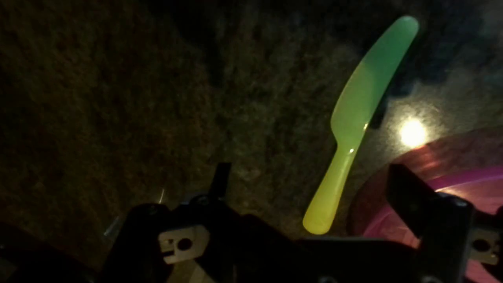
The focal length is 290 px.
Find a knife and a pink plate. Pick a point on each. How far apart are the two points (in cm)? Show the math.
Knife: pixel (353, 118), depth ~ 17.8 cm
Pink plate: pixel (471, 177), depth ~ 17.6 cm
Difference in the image plane ~ 8.0 cm
Depth difference = 17.8 - 17.6 = 0.2 cm
Distance = sqrt(difference in the image plane**2 + depth difference**2) = sqrt(8.0**2 + 0.2**2) = 8.0 cm
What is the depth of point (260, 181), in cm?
23.2
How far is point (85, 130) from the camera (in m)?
0.251
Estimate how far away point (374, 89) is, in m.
0.164
